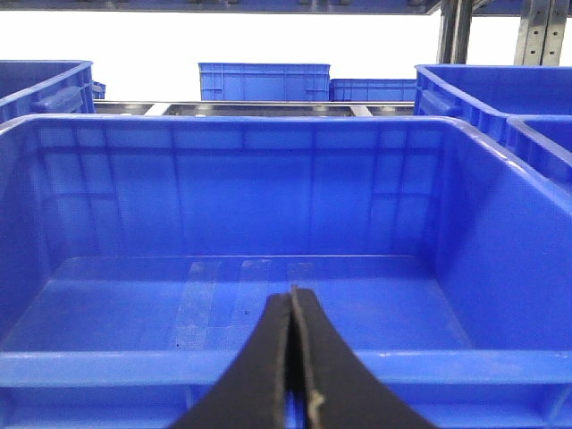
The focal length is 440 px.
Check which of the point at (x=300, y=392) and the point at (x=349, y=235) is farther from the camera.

The point at (x=349, y=235)

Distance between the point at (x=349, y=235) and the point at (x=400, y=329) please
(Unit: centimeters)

Approx. 12.0cm

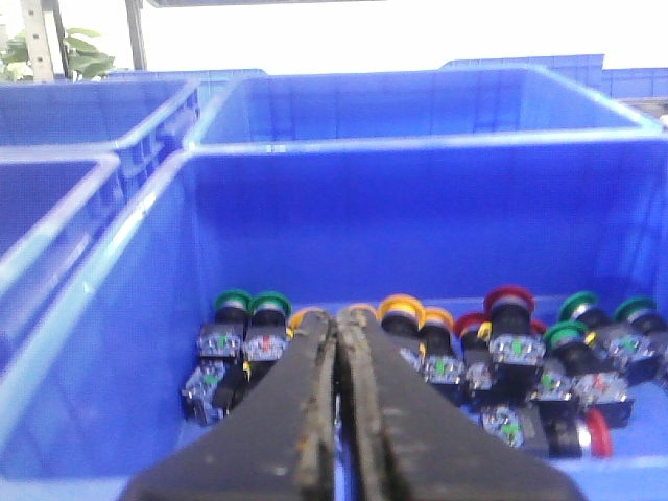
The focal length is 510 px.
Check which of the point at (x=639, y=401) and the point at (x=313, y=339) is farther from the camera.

The point at (x=639, y=401)

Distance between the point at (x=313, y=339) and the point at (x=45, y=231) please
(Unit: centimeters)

Approx. 27.6cm

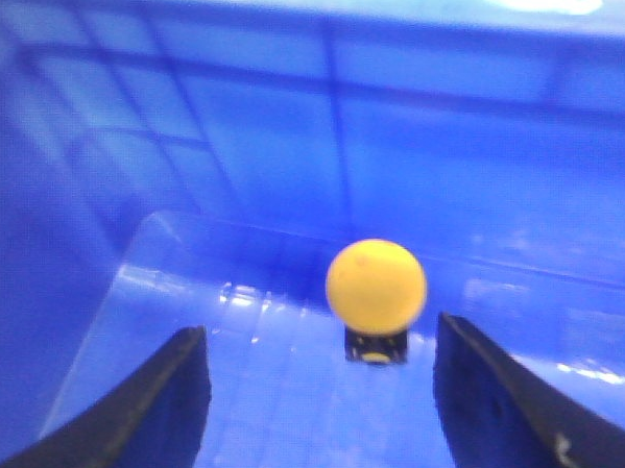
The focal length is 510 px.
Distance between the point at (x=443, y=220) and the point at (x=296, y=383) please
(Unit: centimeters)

Approx. 10.9cm

